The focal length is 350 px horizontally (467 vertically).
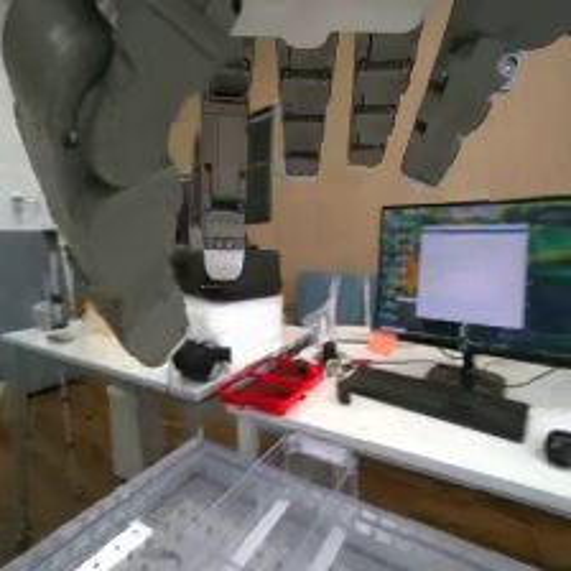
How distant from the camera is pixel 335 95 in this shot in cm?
295.2

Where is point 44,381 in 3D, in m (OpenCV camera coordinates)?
(-2.426, 0.724, 3.437)

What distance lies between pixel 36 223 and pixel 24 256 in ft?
0.99

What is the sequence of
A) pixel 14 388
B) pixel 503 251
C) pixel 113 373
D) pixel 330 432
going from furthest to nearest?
pixel 14 388 → pixel 113 373 → pixel 503 251 → pixel 330 432

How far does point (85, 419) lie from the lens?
2.87m

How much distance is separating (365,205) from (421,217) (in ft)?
6.02

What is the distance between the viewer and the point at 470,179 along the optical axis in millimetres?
2482

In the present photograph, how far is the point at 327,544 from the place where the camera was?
0.39 m

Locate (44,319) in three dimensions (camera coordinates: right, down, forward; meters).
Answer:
(-1.190, 0.130, 1.686)

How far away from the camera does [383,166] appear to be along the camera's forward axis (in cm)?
278.5

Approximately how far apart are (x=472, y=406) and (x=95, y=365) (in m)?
1.19

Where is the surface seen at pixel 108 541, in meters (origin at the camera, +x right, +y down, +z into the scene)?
(-0.217, 0.233, 0.416)

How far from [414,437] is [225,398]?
0.47 m

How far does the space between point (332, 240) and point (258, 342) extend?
1758mm

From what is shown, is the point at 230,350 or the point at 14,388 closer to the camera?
the point at 230,350

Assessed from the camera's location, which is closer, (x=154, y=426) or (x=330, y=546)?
(x=330, y=546)

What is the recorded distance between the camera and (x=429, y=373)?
107.4cm

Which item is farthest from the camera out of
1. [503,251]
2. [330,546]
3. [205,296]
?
[205,296]

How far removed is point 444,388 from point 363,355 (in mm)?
373

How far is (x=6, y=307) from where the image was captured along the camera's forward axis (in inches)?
118.13

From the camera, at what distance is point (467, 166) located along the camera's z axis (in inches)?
97.79

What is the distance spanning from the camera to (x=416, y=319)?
1.08 metres

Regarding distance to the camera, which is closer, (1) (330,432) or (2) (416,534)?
(2) (416,534)
